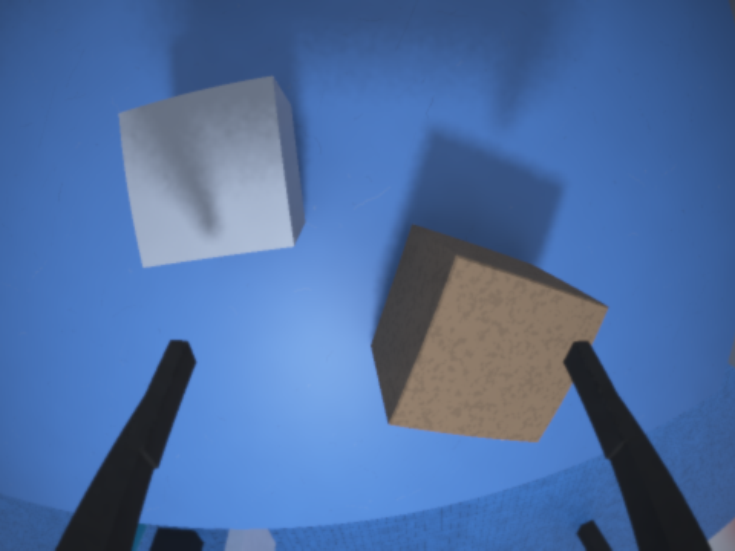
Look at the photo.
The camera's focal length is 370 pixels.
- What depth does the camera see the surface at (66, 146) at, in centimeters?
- Close to 15.7cm.
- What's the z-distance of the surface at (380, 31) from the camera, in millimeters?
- Looks like 162mm.
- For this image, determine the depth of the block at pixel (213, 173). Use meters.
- Looks like 0.118m.
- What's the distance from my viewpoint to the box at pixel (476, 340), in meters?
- That's 0.132m.
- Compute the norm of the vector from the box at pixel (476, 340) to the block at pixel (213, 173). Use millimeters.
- Looks like 112mm.
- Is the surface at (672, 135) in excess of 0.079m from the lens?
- Yes.
